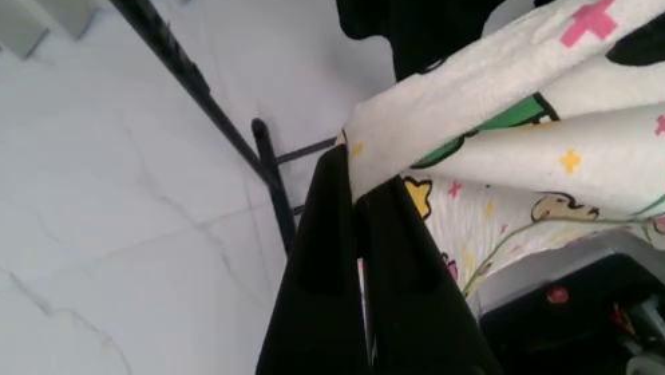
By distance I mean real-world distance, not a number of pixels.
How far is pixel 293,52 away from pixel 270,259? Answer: 0.58 m
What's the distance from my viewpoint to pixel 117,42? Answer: 1.28 m
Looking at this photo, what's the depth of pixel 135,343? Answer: 1.01 m
